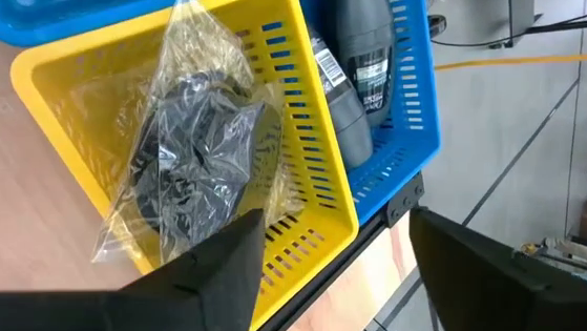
Please determine whether the spot at column 412, row 4 is closer to the camera than the spot at column 481, row 160. -> yes
Give the depth of the spot at column 39, row 131 relative to the camera. -> ~15.1 centimetres
How far does the spot at column 418, row 286 lie from the point of view of this shot? -> ~215.6 centimetres
